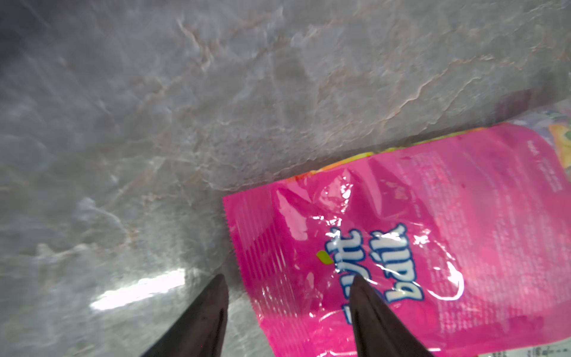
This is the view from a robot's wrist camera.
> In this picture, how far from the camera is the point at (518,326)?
104 millimetres
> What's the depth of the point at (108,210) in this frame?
91 millimetres
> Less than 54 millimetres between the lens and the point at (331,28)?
No
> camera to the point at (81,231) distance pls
89 millimetres
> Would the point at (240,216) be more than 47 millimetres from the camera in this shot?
Yes
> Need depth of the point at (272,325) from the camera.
101 millimetres
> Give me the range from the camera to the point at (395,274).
101 millimetres
